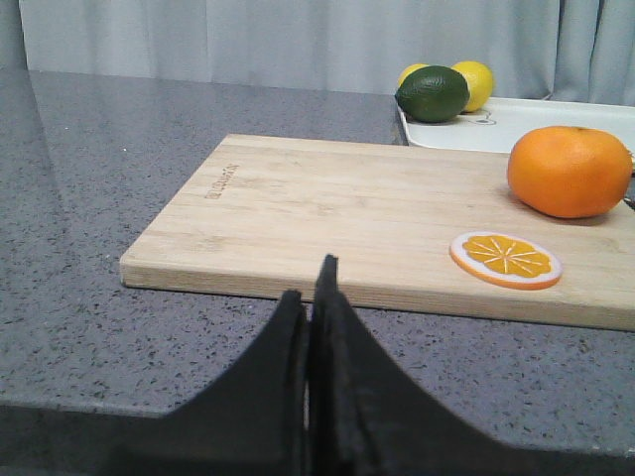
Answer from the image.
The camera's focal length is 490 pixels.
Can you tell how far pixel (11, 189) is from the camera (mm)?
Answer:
about 371 millimetres
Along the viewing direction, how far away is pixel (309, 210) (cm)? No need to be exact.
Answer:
about 33 centimetres
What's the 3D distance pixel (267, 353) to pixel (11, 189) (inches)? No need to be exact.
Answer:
about 14 inches
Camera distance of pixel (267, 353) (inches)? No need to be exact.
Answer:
about 3 inches
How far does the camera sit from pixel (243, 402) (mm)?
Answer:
about 70 millimetres
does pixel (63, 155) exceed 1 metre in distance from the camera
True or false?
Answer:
false
